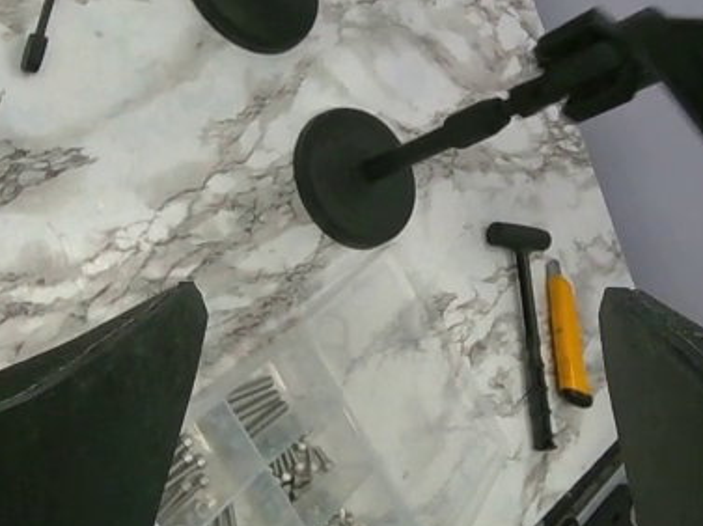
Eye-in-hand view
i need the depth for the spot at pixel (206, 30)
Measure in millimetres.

509

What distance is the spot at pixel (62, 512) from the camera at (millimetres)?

100

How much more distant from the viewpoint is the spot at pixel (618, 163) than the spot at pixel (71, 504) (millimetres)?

719

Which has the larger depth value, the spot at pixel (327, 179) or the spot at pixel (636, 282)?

spot at pixel (636, 282)

